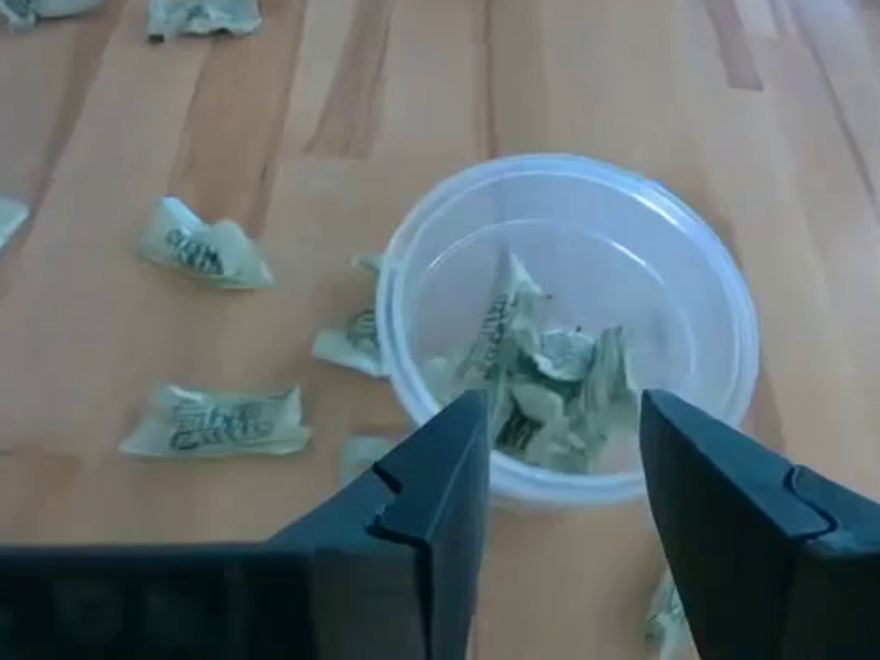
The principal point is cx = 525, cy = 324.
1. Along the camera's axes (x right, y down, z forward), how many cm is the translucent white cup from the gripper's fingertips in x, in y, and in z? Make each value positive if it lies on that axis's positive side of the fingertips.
[2.3, -4.3, 10.1]
